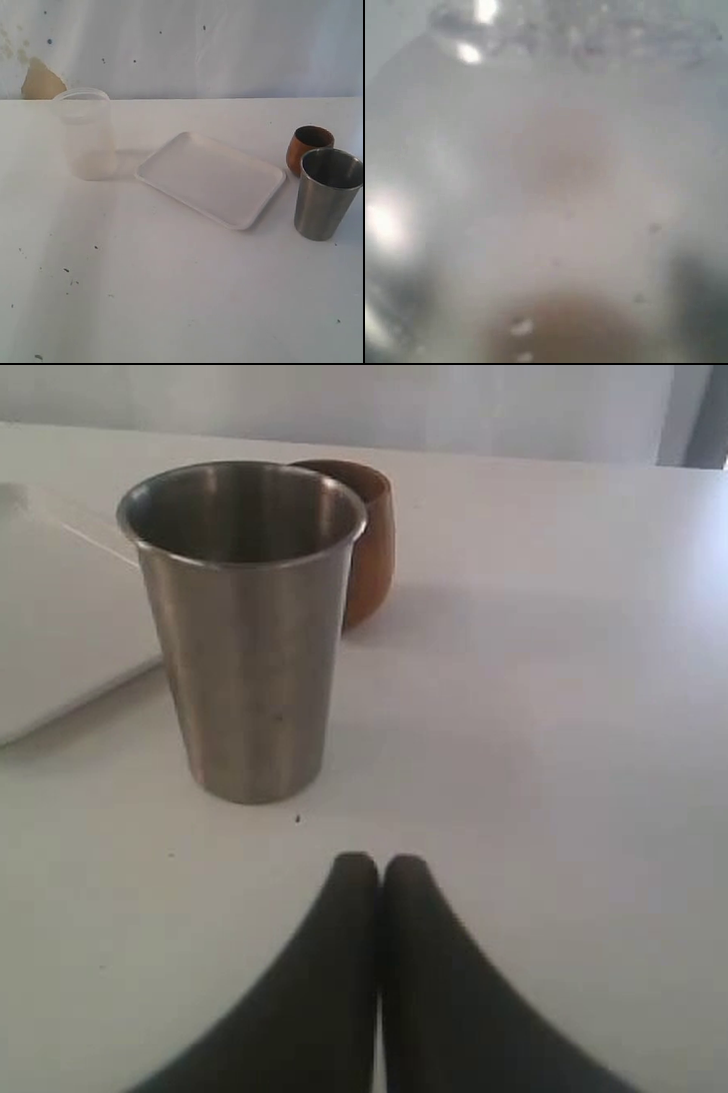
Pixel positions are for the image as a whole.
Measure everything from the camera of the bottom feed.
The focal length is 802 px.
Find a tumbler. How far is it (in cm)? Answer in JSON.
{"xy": [245, 626], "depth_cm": 27.5}
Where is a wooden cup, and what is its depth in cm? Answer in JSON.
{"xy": [373, 548], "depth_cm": 43.5}
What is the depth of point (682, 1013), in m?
0.28
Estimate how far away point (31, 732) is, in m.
0.38
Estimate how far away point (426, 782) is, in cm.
36.5
